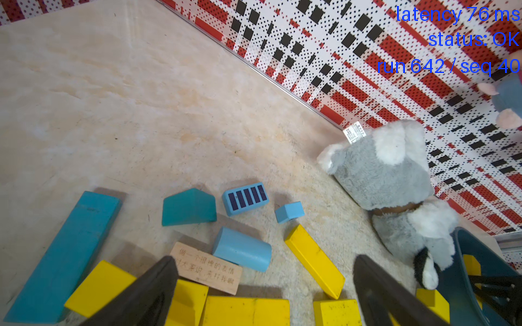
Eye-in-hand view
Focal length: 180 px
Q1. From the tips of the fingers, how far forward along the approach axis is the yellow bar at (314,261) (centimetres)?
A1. 9.5

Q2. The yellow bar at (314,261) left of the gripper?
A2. No.

